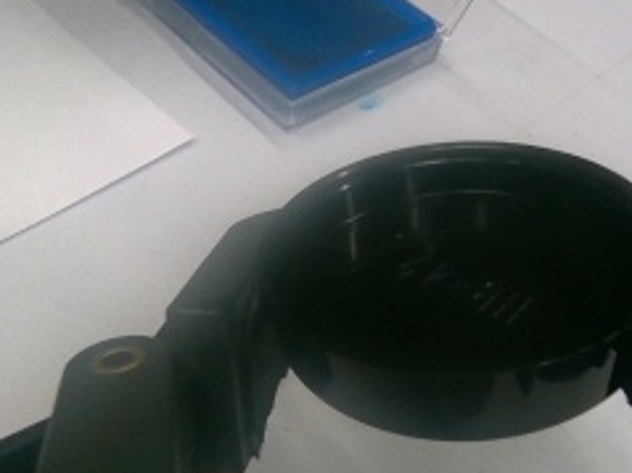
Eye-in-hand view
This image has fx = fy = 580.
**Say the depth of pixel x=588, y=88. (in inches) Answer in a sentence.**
Pixel x=588, y=88 has a depth from the camera of 10.1 inches.

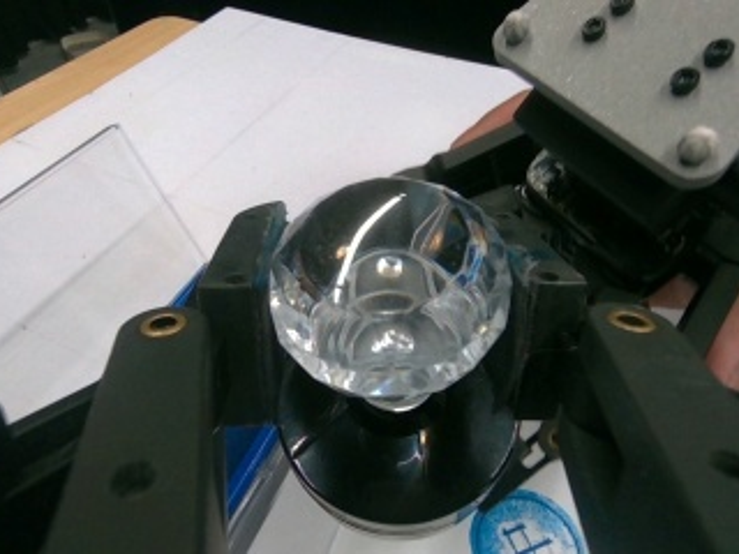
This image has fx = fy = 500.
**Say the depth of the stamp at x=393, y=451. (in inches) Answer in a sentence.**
The stamp at x=393, y=451 has a depth from the camera of 3.8 inches.

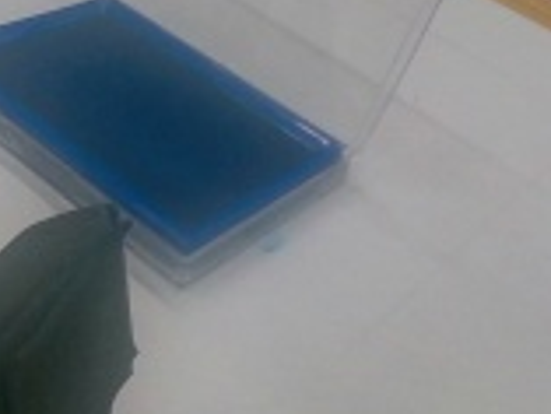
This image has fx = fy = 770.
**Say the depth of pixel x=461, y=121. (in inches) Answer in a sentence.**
Pixel x=461, y=121 has a depth from the camera of 13.6 inches.

